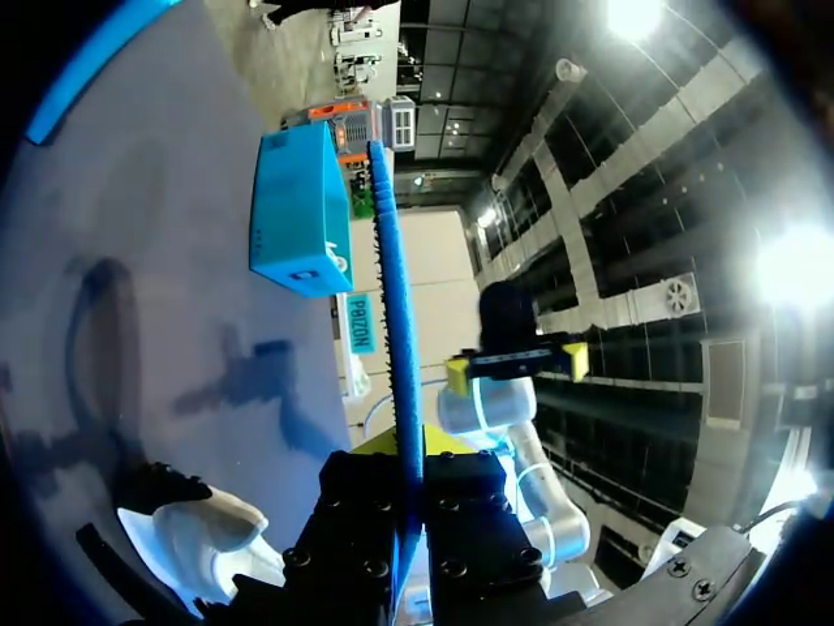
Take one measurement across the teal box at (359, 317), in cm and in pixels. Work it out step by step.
Real span ~ 40.9 cm
Edge pixels: (357, 295), (364, 353)
Apparent span = sqrt((364 - 357)**2 + (353 - 295)**2) = 58 px
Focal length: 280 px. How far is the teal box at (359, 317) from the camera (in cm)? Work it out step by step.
Distance from the camera = focal length * real span / apparent span = 280 * 40.9 / 58 = 197.4 cm
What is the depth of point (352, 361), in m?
1.809
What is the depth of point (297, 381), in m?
0.573
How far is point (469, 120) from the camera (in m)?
5.909
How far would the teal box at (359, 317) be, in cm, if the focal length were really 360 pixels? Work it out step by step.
Distance from the camera = focal length * real span / apparent span = 360 * 40.9 / 58 = 253.9 cm
